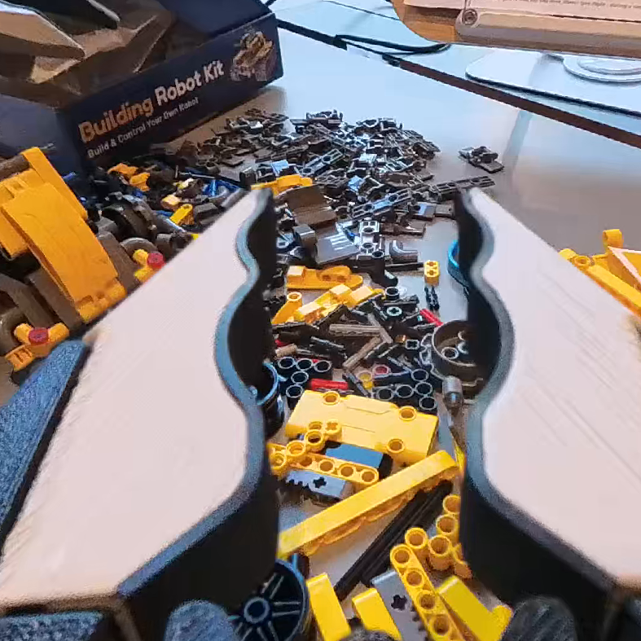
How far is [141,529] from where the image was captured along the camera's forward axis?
0.234 feet

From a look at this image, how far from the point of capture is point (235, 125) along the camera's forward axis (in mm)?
490

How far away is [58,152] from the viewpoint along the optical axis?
1.488 ft

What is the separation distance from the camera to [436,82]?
56.5 cm

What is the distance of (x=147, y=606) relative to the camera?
67 mm

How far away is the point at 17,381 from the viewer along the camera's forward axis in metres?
0.308

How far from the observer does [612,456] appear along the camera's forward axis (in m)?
0.075

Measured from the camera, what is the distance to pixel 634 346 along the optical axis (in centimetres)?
9.0
